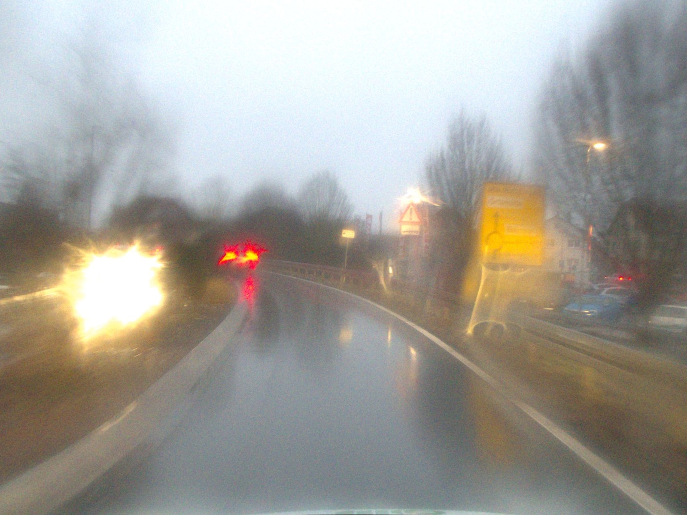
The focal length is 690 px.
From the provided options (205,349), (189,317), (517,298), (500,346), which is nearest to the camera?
(205,349)

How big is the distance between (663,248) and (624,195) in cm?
202

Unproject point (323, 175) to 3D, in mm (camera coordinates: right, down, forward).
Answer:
(-1463, -5585, 49451)

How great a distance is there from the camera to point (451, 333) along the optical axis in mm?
14005

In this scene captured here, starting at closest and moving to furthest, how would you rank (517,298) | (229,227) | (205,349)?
(205,349) < (229,227) < (517,298)

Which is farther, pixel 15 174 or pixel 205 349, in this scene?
pixel 205 349

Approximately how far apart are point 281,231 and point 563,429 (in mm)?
54277

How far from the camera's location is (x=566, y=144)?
1476 cm

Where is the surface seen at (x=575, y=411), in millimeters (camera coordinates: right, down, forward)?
(2362, 1495, 7025)

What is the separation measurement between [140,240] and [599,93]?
8.85m

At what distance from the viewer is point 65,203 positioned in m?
7.33

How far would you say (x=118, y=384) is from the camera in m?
7.12

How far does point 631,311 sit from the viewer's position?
13.8 m

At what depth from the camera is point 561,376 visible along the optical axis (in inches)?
353

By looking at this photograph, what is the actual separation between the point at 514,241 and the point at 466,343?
3.70m

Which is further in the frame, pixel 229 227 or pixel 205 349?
pixel 229 227

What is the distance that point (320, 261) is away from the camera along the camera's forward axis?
49497mm

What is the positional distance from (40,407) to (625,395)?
584cm

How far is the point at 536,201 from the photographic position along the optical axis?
15.2m

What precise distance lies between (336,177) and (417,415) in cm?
3016

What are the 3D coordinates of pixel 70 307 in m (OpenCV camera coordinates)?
(-2.90, 0.51, 7.39)

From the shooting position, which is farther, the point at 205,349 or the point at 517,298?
the point at 517,298

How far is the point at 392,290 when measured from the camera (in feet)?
71.2
